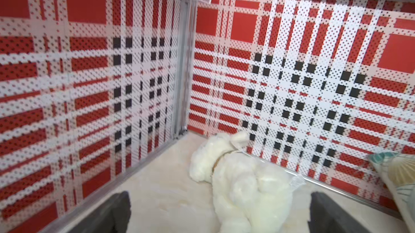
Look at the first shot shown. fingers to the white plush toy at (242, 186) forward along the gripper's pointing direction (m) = 0.147
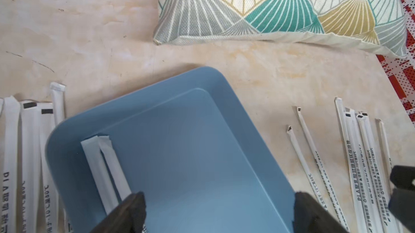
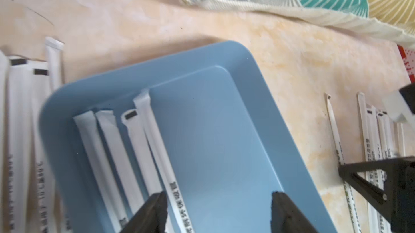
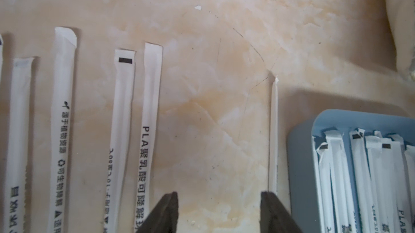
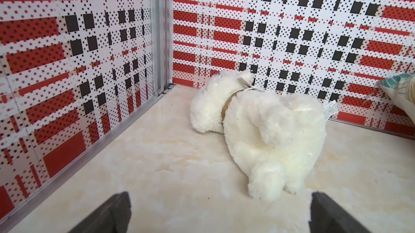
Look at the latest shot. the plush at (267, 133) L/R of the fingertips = right
